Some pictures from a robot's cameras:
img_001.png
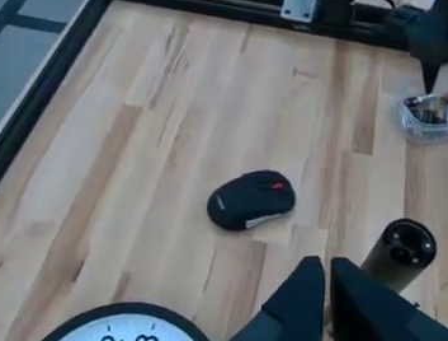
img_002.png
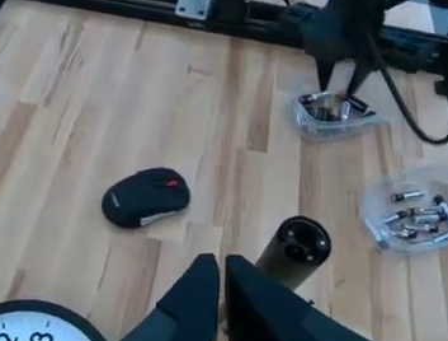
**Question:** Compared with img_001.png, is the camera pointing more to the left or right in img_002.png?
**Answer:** Right

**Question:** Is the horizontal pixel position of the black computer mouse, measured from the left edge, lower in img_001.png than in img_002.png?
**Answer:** No

